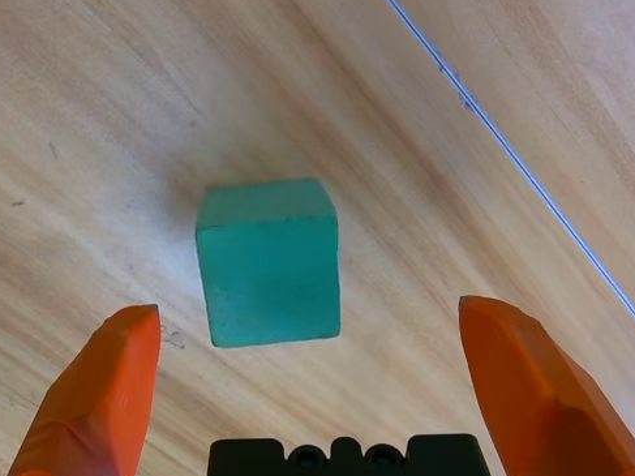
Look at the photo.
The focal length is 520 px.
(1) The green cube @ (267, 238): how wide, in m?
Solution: 0.039 metres
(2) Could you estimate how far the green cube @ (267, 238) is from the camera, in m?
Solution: 0.145 metres
